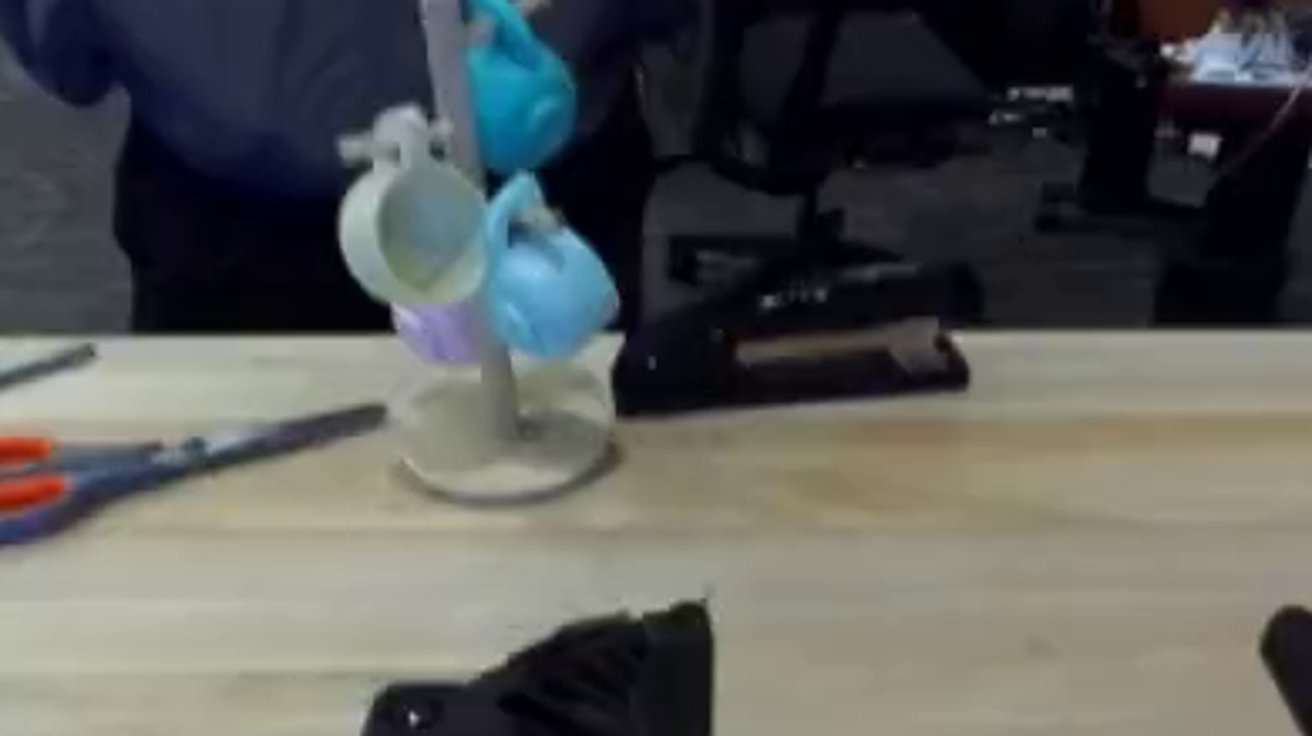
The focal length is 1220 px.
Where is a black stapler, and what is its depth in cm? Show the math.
Pixel: (815, 334)
Opposite edges: (791, 278), (802, 402)
Size in pixels = √((802 - 791)² + (402 - 278)²) = 124 px
True size ≈ 6.2 cm
Depth = focal length × true size / size in pixels = 1220 × 6.2 / 124 = 61.0 cm
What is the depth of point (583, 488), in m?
0.570
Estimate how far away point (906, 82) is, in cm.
204.4
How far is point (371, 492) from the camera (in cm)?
56.7
